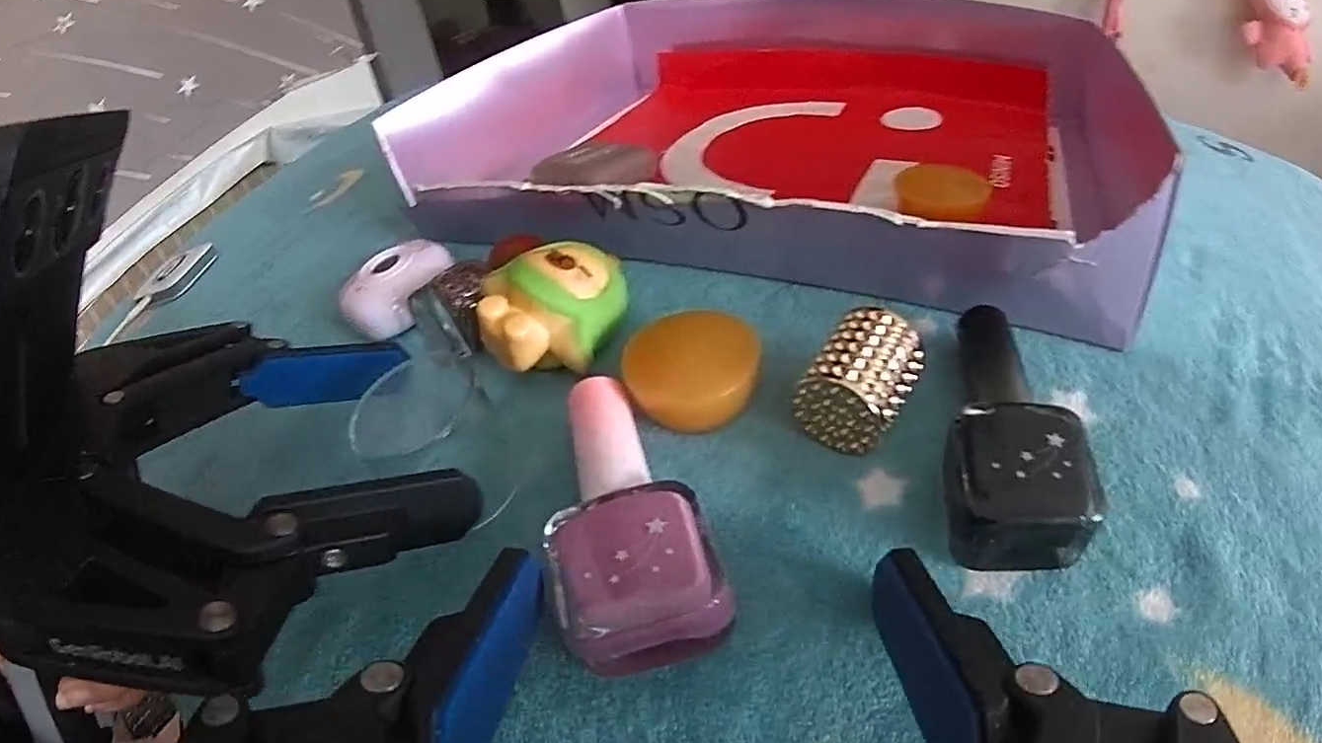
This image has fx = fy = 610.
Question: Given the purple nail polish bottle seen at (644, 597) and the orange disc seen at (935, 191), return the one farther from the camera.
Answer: The orange disc

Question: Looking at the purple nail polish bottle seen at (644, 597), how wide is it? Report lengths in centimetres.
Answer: 3.2 cm

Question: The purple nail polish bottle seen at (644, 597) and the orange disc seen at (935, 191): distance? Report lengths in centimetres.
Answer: 16.9 cm

